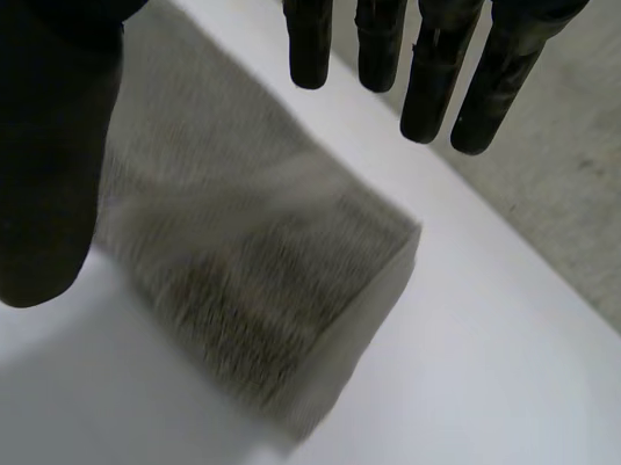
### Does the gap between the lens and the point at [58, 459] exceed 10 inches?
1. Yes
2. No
2. No

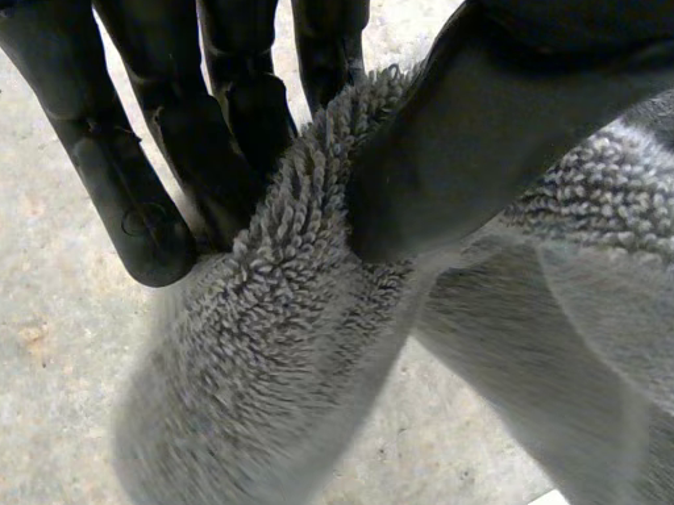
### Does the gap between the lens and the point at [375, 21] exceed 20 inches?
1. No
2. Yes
2. Yes

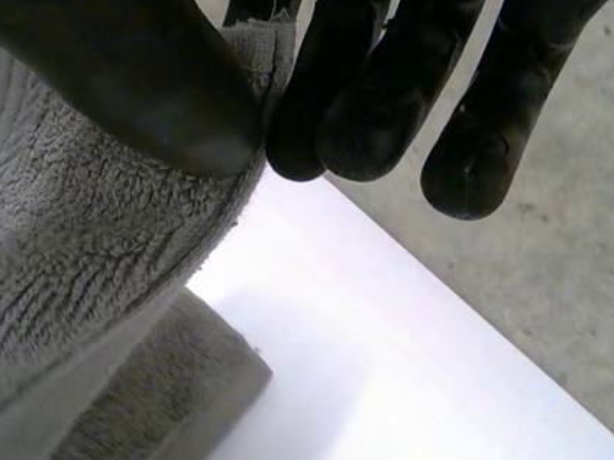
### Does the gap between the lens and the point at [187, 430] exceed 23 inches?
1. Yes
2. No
2. No

